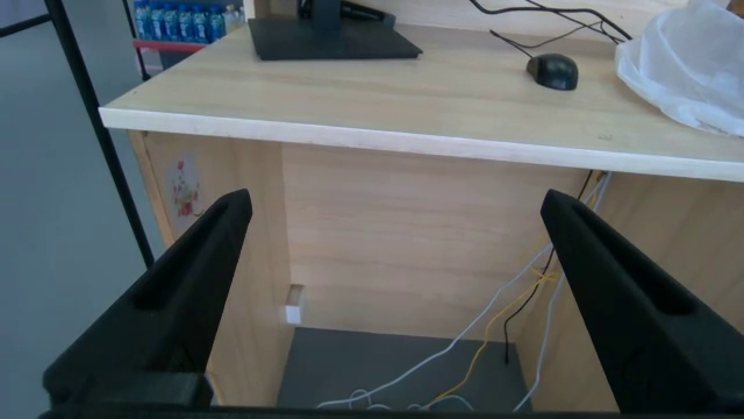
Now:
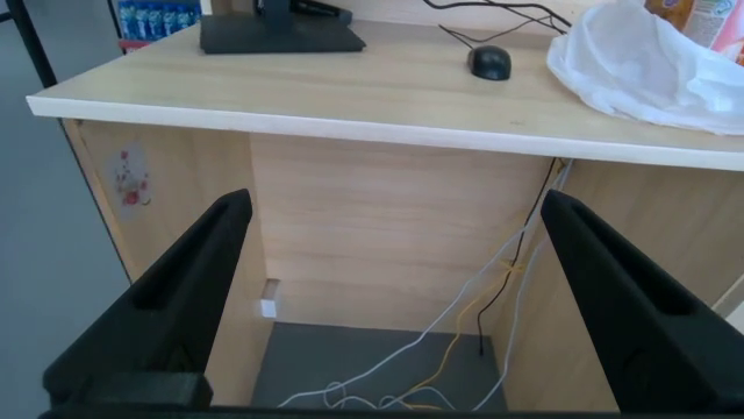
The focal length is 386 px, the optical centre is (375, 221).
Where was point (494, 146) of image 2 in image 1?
[586, 162]
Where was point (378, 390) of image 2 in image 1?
[404, 398]
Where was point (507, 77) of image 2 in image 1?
[574, 87]
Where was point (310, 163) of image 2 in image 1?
[343, 169]
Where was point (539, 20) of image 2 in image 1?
[591, 26]
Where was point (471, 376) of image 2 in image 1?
[498, 384]
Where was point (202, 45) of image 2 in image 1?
[257, 52]
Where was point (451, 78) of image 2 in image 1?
[518, 87]
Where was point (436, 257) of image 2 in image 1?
[465, 264]
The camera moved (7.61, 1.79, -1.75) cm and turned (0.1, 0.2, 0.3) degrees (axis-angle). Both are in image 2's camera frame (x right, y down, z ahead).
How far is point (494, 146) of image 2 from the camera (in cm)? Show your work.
Match in image 1: (586, 162)
Lens distortion: small
Corrected for the turn = (586, 162) rotated by (-0.1, -0.2, -0.3) degrees = (584, 162)
Parallax in x = 584 − 494 = 90 px
Pixels from centre = 584 − 375 = 209 px
Depth = (focal length × move right − pixels from centre × move ahead) ÷ parallax = (386 × 7.61 − 209 × (-1.75)) ÷ 90 = (2937.46 − (-365.75)) ÷ 90 = 3303.21 ÷ 90 = 36.7 cm
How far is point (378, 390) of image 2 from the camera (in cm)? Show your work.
Match in image 1: (404, 398)
Lens distortion: small
Corrected for the turn = (404, 398) rotated by (-0.1, -0.2, -0.3) degrees = (404, 399)
Parallax in x = 404 − 378 = 26 px
Pixels from centre = 404 − 375 = 29 px
Depth = (focal length × move right − pixels from centre × move ahead) ÷ parallax = (386 × 7.61 − 29 × (-1.75)) ÷ 26 = (2937.46 − (-50.75)) ÷ 26 = 2988.21 ÷ 26 = 114.9 cm
